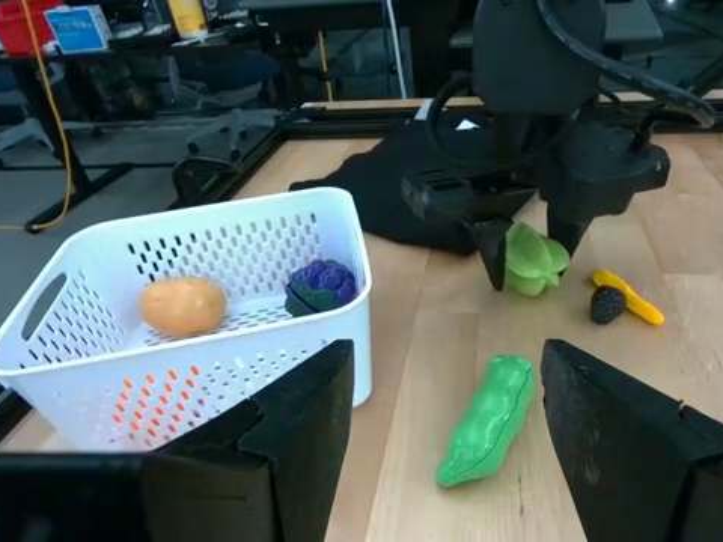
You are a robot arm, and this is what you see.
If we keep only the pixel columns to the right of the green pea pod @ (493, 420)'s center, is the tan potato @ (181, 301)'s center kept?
No
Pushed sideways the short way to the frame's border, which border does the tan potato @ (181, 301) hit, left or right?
Left
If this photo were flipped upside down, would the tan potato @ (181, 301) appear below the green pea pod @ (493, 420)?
Yes
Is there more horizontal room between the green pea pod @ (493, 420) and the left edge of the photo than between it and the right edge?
Yes
